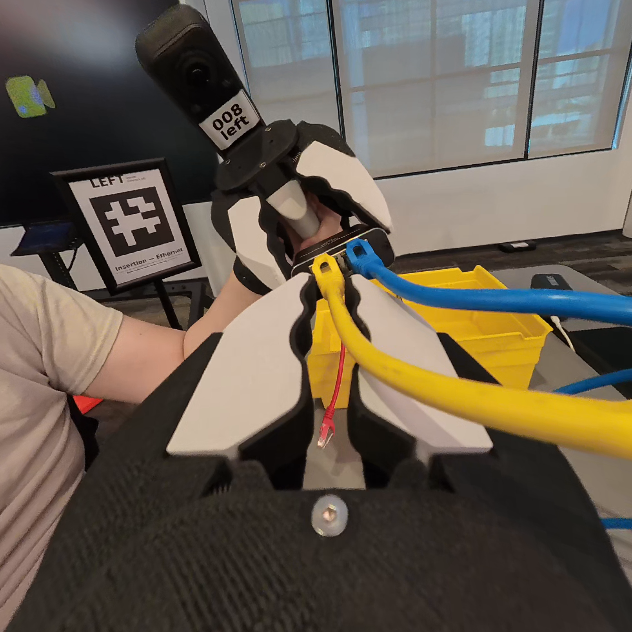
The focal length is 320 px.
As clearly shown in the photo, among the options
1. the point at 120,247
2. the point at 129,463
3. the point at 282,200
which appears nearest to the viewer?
the point at 129,463

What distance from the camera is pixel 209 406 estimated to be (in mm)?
76

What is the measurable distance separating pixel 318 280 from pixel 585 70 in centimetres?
353.3

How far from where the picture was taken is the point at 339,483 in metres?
0.345

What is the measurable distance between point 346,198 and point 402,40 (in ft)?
9.730

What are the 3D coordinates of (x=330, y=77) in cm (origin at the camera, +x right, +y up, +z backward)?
(12.2, 190.2, -238.1)

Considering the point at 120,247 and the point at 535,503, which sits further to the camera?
the point at 120,247

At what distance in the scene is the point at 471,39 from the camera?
219.3 cm

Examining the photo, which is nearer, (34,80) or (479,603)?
(479,603)

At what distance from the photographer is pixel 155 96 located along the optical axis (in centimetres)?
121.4

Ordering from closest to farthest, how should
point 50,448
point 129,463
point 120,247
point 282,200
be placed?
point 129,463, point 282,200, point 50,448, point 120,247

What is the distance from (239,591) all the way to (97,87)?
5.580 ft

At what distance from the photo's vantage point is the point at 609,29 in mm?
2093

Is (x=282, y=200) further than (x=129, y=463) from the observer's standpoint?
Yes

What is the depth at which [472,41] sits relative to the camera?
2.200 meters

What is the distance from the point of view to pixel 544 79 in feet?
7.446

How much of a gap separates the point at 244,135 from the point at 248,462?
0.809ft

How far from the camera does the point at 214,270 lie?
285.2cm

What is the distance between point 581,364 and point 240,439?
20.83 inches

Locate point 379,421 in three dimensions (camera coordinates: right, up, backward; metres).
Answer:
(0.014, -0.023, -0.070)

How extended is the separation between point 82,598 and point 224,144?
25.8 cm

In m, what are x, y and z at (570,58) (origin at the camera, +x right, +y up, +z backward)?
(1.973, 1.994, -2.192)

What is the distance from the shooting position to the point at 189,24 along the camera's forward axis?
0.544ft
